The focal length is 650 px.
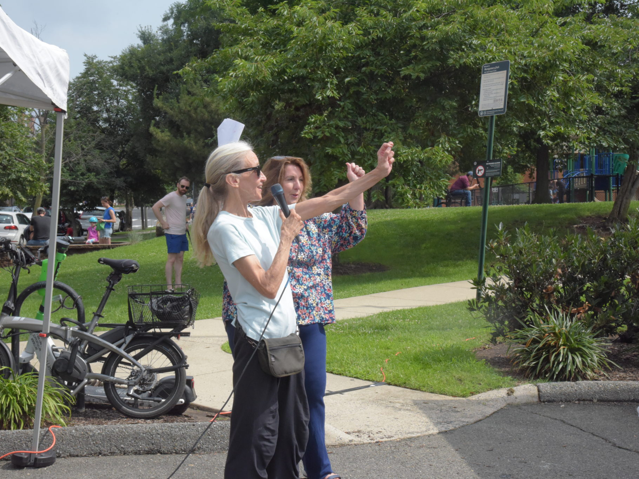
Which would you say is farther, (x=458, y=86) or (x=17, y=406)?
(x=458, y=86)

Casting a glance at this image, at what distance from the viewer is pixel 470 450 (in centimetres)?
425

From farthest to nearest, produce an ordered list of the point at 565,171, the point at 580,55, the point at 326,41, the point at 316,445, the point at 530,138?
the point at 565,171 > the point at 530,138 > the point at 580,55 > the point at 326,41 > the point at 316,445

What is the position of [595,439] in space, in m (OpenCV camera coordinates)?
(1.90, 1.38, 4.46)

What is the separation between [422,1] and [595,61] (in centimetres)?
473

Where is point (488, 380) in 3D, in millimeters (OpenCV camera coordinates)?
(1440, 1204, 5519)

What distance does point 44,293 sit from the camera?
604cm

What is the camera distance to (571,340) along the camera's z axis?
18.5 ft

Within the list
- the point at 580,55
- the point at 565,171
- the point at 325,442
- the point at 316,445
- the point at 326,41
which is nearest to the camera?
the point at 316,445

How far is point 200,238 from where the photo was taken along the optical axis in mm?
3048

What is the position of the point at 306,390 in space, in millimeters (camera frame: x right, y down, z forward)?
(-68, 794, 3394)

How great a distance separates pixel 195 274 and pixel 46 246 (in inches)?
272

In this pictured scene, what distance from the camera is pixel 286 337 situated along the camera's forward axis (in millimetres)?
2774

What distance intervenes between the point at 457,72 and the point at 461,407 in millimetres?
9171

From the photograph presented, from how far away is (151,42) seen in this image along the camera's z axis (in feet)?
129

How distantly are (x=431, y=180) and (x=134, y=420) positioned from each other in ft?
28.1

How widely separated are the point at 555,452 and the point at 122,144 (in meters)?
38.8

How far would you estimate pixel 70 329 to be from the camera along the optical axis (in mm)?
4876

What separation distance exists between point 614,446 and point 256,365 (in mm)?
2866

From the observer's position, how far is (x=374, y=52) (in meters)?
12.6

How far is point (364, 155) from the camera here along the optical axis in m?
11.8

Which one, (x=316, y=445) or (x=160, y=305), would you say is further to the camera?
(x=160, y=305)
